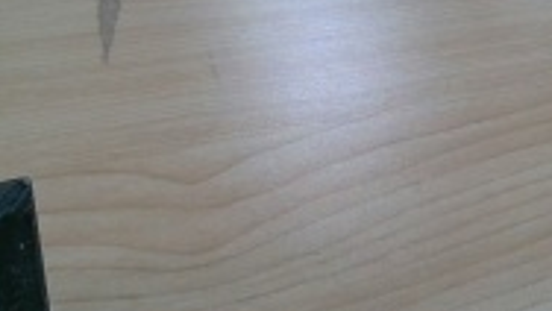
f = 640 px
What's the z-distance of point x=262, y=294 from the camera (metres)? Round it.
0.15

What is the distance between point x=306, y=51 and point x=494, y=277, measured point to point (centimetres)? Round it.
11

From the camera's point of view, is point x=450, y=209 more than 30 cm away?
No.

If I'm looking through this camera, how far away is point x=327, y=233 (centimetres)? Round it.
17

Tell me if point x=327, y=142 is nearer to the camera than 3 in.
No.

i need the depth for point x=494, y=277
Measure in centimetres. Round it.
16

